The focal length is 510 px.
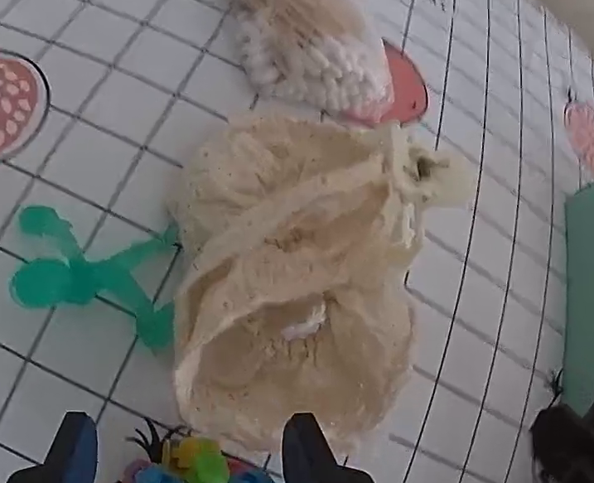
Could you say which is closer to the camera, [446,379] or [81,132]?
[81,132]

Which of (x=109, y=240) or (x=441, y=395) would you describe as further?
(x=441, y=395)

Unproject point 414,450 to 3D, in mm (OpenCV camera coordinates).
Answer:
(50, 81, 189)

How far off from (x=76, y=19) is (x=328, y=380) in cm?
17.9

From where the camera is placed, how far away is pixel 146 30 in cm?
20.4

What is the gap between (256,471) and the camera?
159 mm

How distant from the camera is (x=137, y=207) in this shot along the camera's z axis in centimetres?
17.6

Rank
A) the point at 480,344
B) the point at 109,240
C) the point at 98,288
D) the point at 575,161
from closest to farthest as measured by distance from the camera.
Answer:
the point at 98,288
the point at 109,240
the point at 480,344
the point at 575,161

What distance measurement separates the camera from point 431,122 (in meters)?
0.252

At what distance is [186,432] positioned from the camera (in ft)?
0.513

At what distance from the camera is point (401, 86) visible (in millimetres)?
252

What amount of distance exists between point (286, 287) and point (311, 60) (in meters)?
0.104

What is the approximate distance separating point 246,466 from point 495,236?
0.539 feet

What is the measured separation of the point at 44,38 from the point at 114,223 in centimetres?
9.1

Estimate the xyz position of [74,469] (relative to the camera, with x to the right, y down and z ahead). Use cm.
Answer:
(-4.2, 4.4, 8.4)

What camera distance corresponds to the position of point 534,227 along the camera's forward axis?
0.262 metres

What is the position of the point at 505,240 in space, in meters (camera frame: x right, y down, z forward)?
(0.108, -0.003, 0.248)

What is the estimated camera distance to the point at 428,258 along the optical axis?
0.221 m

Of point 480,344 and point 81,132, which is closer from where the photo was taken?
point 81,132

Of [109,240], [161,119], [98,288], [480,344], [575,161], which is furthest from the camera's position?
[575,161]

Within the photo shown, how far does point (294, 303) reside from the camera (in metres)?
0.150

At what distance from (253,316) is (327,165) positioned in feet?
0.227

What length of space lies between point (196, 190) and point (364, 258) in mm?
59
